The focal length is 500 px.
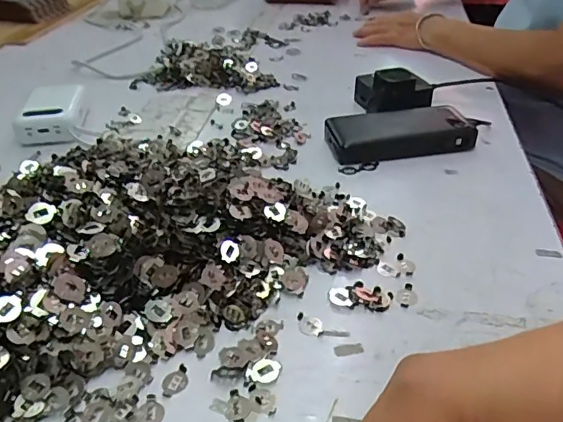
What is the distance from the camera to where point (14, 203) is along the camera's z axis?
397 mm

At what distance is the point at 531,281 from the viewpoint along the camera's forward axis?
1.276 feet

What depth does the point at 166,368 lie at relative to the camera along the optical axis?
1.086ft

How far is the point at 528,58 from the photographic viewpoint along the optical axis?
65.9cm

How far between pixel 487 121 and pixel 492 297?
297 mm

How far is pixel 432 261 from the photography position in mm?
408

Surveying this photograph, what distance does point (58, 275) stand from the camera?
335 mm

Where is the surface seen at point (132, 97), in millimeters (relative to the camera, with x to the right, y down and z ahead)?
(-206, -157, 690)

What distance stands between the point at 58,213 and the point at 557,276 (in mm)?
387

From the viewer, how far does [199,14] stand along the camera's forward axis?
1.019 metres

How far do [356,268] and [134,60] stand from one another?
0.587m

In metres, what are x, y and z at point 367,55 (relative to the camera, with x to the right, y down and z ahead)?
(0.142, -0.258, 0.830)

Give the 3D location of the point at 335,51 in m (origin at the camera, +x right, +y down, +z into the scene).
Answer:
(0.090, -0.264, 0.832)

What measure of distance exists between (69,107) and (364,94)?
0.360 meters

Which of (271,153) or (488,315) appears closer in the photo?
(488,315)

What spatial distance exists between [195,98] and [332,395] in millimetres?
488

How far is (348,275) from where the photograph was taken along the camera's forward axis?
39.8cm

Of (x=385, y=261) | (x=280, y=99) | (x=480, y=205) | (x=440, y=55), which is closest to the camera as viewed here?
(x=385, y=261)

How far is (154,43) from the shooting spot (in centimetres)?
88.7

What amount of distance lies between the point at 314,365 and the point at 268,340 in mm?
36

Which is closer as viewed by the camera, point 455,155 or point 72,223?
point 72,223

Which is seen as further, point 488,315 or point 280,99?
point 280,99

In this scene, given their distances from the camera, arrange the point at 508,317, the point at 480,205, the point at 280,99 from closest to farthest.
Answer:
the point at 508,317
the point at 480,205
the point at 280,99
